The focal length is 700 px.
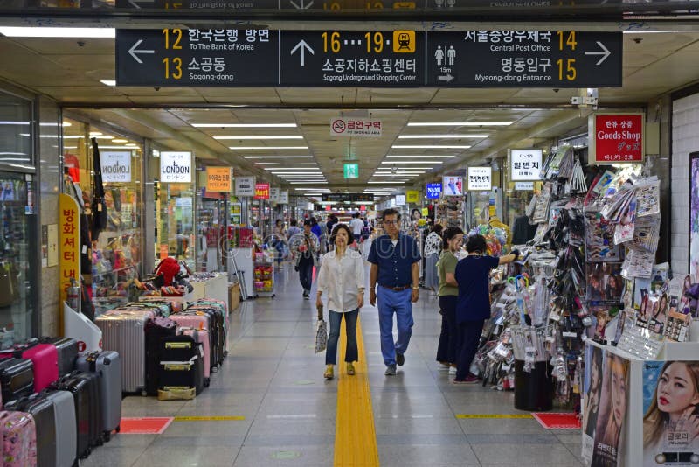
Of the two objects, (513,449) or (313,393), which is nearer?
(513,449)

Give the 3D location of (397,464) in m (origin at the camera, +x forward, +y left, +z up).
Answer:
(4.86, -0.34, -1.61)

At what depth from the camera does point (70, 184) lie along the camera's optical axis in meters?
8.08

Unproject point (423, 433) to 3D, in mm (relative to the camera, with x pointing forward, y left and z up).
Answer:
(5590, -593, -1603)

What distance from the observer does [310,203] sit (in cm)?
6194

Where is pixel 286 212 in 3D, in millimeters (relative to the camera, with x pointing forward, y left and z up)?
(43188, 3929, 1328)

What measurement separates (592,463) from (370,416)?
2.18 meters

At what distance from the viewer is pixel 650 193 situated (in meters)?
5.80

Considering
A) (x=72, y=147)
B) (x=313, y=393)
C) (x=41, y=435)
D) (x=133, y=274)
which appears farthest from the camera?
(x=133, y=274)

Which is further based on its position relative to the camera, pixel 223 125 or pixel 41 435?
pixel 223 125

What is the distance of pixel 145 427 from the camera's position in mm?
5797

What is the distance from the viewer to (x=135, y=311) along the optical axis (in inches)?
283

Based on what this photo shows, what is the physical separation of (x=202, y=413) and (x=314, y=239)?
1006cm

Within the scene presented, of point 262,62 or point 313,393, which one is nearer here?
point 262,62

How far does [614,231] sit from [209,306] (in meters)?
4.60

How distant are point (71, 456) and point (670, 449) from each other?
376cm

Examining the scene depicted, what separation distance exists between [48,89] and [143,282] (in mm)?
3123

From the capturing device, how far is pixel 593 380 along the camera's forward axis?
177 inches

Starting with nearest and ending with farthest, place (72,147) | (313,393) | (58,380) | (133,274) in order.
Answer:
(58,380), (313,393), (72,147), (133,274)

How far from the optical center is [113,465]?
16.0 feet

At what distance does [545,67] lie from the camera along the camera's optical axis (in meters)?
4.91

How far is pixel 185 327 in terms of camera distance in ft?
24.2

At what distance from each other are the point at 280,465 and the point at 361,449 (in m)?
0.66
